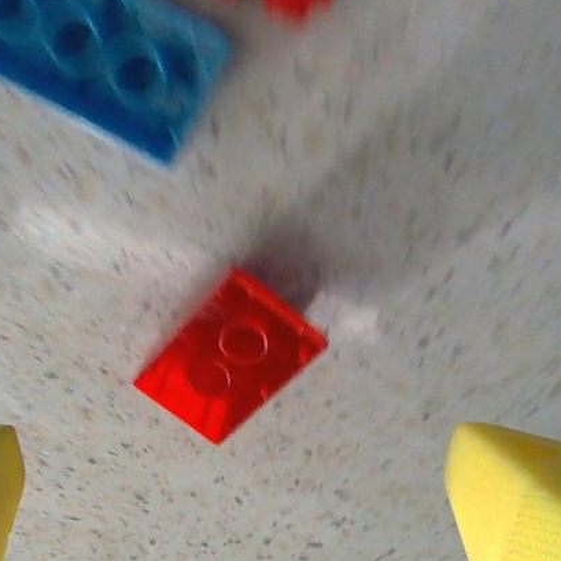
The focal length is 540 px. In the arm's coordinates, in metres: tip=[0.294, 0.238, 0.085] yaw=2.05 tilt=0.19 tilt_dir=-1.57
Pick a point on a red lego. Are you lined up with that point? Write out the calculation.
Red lego: pixel (229, 354)
Where the gripper would land: (264, 319)
Error right in the image ≈ -0.010 m
Error up in the image ≈ -0.012 m
Image right, in the arm's axes = (cos(yaw), sin(yaw)) = (cos(2.05), sin(2.05)) = (-0.461, 0.887)
Image up, in the arm's axes = (-sin(yaw), cos(yaw)) = (-0.887, -0.461)
Move = error right × image right + error up × image up = -0.010 × (-0.461, 0.887) + (-0.012) × (-0.887, -0.461) = (0.015, -0.003) m
New position = tip + move = (0.294, 0.238) + (0.015, -0.003) = (0.309, 0.235) m
Distance to move = √(0.015² + (-0.003)²) = 0.015 m
Lined up (within 0.02 m)? 0.015 < 0.02, so yes
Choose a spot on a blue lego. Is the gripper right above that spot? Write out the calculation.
Blue lego: pixel (81, 43)
Where the gripper would land: (264, 319)
Error right in the image ≈ -0.040 m
Error up in the image ≈ 0.067 m
Image right, in the arm's axes = (cos(yaw), sin(yaw)) = (cos(2.05), sin(2.05)) = (-0.461, 0.887)
Image up, in the arm's axes = (-sin(yaw), cos(yaw)) = (-0.887, -0.461)
Move = error right × image right + error up × image up = -0.040 × (-0.461, 0.887) + 0.067 × (-0.887, -0.461) = (-0.041, -0.066) m
New position = tip + move = (0.294, 0.238) + (-0.041, -0.066) = (0.253, 0.172) m
Distance to move = √((-0.041)² + (-0.066)²) = 0.078 m
Lined up (within 0.02 m)? 0.078 ≥ 0.02, so no
